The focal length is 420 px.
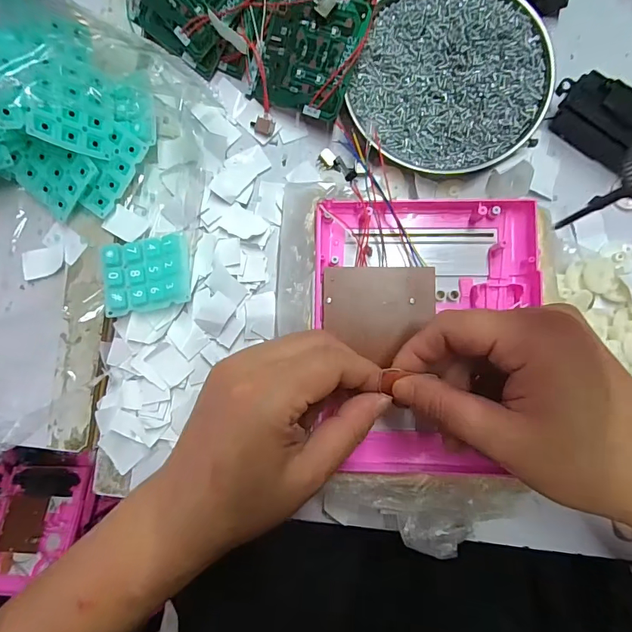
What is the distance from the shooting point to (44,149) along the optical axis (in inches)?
10.89

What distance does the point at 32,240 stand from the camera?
0.967 ft

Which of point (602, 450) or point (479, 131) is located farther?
point (479, 131)

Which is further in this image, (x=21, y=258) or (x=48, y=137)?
(x=21, y=258)

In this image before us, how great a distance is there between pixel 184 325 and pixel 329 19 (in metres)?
0.224

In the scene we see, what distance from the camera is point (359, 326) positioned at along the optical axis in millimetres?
260

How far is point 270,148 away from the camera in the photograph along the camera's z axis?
1.003ft

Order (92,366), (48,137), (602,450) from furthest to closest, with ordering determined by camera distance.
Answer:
(92,366) → (48,137) → (602,450)

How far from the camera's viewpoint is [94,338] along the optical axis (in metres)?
0.290

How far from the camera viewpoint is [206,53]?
11.66 inches

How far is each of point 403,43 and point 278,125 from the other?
102mm

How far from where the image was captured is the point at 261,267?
298 mm

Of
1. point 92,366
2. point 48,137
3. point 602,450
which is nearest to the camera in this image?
point 602,450

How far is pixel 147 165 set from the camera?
302mm

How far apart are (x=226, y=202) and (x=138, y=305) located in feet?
0.306

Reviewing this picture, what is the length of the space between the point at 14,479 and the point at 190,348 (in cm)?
53.4

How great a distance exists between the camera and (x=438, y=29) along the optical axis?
28.9cm

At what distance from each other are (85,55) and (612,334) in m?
0.395

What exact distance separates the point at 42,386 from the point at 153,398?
7.5 centimetres

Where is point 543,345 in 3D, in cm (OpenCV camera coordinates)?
(8.9, 1.2, 16.7)

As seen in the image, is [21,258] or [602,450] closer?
[602,450]

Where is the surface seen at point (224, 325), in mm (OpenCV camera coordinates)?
(-63, 6, 291)

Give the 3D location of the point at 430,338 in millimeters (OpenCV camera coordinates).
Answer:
(54, 10, 201)
